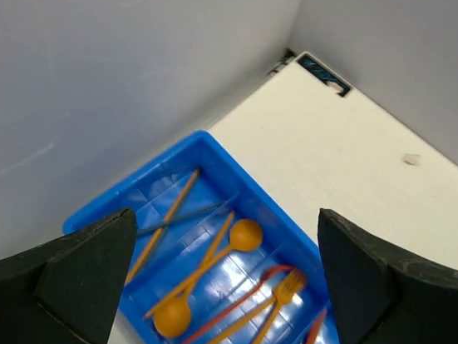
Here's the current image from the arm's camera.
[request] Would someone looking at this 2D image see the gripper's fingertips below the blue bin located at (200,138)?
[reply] yes
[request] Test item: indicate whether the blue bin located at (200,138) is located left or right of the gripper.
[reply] left
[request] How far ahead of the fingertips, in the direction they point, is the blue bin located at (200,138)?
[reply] 21.4 cm
